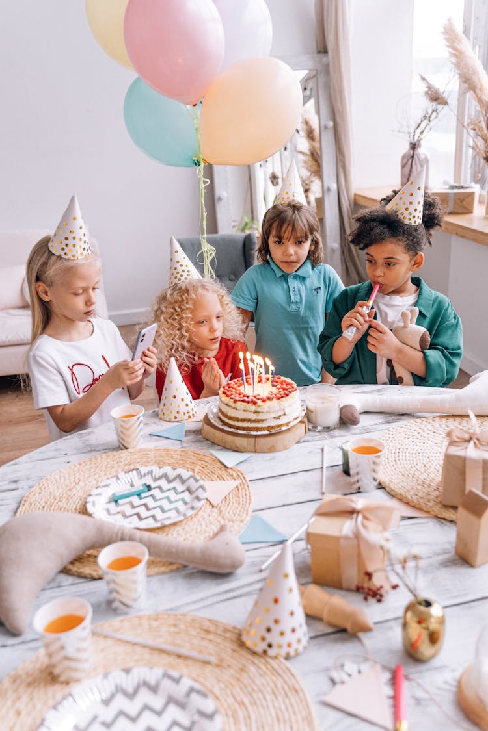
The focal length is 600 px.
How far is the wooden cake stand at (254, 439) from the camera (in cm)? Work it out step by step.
Opposite edges: (200, 431), (306, 433)
True span ≈ 24.4 cm
Apparent span = sqrt((306 - 200)^2 + (433 - 431)^2) = 106 px
Depth = focal length * true span / apparent span = 600 * 24.4 / 106 = 138.1 cm
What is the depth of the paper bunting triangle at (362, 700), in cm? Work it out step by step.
Opposite edges: (322, 700), (389, 700)
True span ≈ 8.4 cm
Apparent span = 389 - 322 = 67 px
Depth = focal length * true span / apparent span = 600 * 8.4 / 67 = 75.2 cm
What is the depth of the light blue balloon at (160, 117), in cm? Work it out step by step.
Opposite edges: (123, 104), (197, 149)
True span ≈ 33.8 cm
Apparent span = sqrt((197 - 123)^2 + (149 - 104)^2) = 87 px
Depth = focal length * true span / apparent span = 600 * 33.8 / 87 = 233.1 cm
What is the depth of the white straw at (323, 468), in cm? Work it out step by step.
Opposite edges: (324, 445), (323, 497)
True span ≈ 11.0 cm
Apparent span = sqrt((324 - 323)^2 + (497 - 445)^2) = 52 px
Depth = focal length * true span / apparent span = 600 * 11.0 / 52 = 126.9 cm
